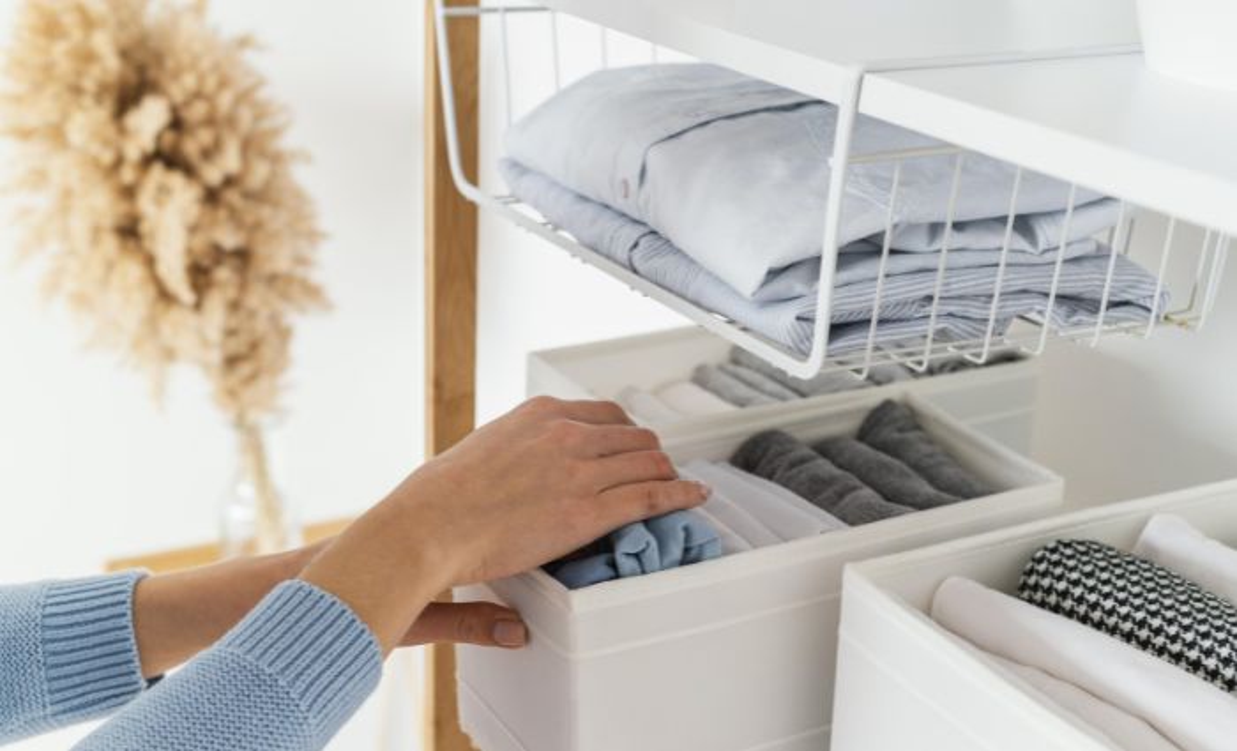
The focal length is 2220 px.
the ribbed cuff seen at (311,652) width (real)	2.8 in
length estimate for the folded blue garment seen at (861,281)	14.0 in
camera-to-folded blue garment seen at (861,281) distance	45.8 in
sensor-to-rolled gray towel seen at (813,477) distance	53.8 in
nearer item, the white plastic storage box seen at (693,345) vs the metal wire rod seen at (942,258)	the metal wire rod
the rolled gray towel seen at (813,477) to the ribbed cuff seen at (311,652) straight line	14.9 in
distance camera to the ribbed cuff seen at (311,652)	43.9 in
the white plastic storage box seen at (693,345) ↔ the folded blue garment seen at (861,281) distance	17.1 in
